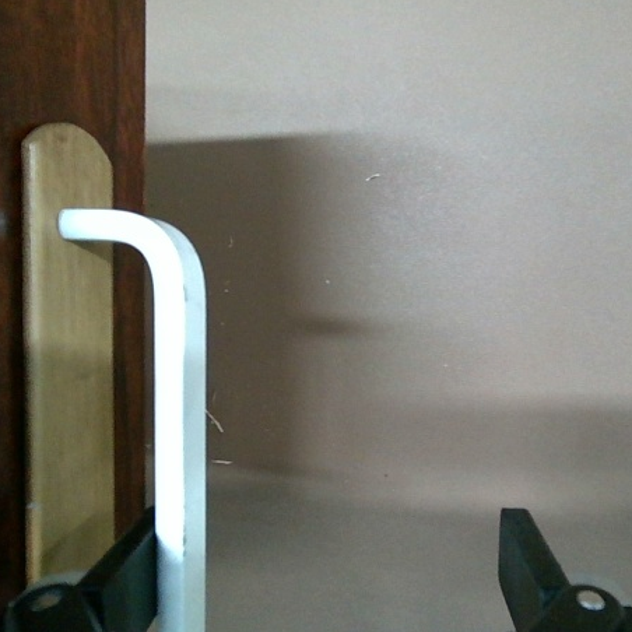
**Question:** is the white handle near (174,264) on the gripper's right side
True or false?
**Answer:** False.

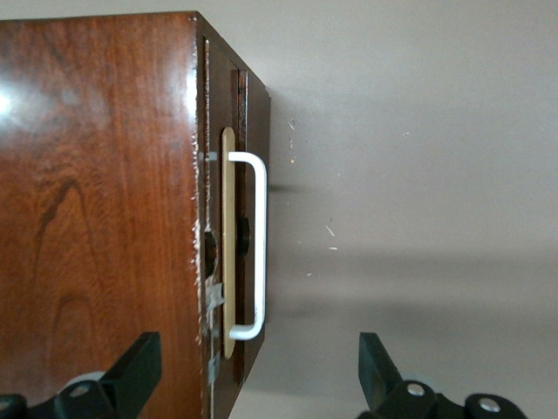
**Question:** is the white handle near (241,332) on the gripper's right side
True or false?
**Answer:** False.

